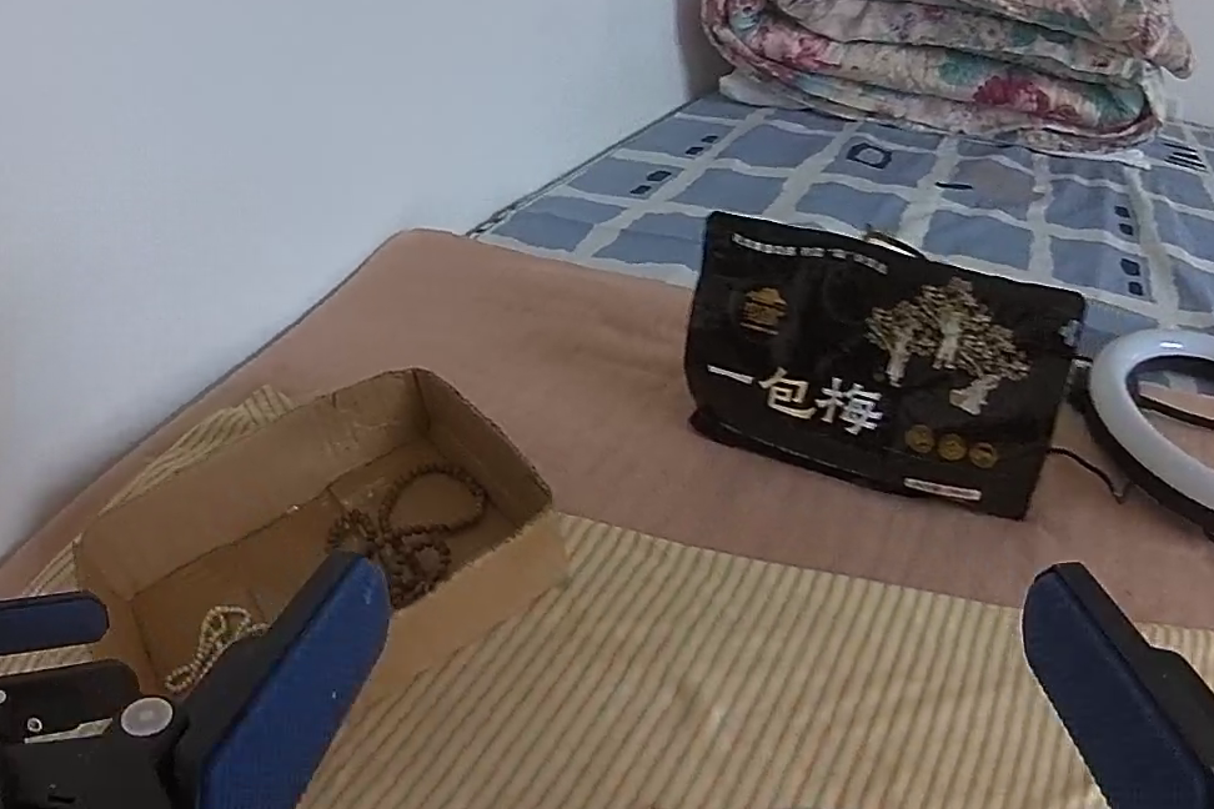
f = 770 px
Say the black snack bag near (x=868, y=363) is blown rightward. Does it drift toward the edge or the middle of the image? the edge
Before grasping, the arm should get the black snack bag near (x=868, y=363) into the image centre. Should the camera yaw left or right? right
